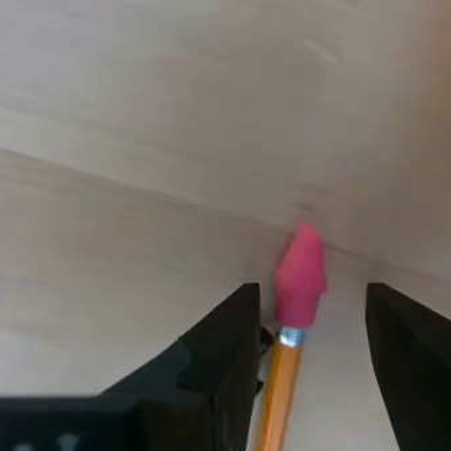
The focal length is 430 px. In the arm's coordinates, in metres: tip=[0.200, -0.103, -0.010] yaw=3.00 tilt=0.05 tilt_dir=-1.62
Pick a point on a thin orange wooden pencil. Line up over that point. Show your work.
Thin orange wooden pencil: at (286, 363)
Where the gripper would land: (325, 298)
Error right in the image: about -0.010 m
Error up in the image: about -0.018 m
Image right, in the arm's axes = (cos(yaw), sin(yaw)) = (cos(3.00), sin(3.00)) = (-0.990, 0.141)
Image up, in the arm's axes = (-sin(yaw), cos(yaw)) = (-0.141, -0.990)
Move = error right * image right + error up * image up = -0.010 * (-0.990, 0.141) + (-0.018) * (-0.141, -0.990) = (0.012, 0.016) m
New position = tip + move = (0.200, -0.103) + (0.012, 0.016) = (0.212, -0.087) m
Distance to move = sqrt(0.012^2 + 0.016^2) = 0.02000 m
Lined up before moving (within 0.02 m)? 0.02000 >= 0.02, so no
